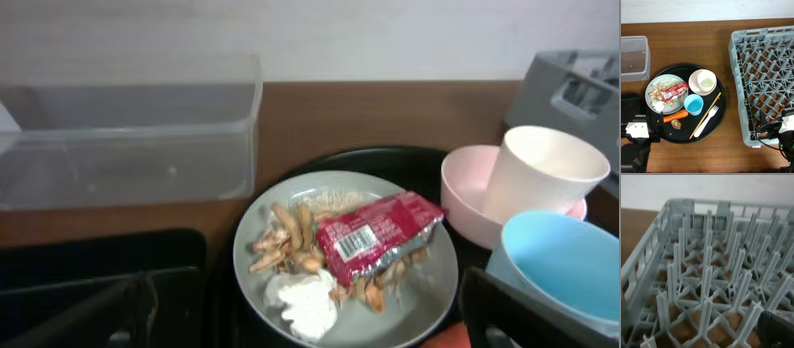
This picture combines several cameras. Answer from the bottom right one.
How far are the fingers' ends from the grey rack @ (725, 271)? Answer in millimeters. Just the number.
257
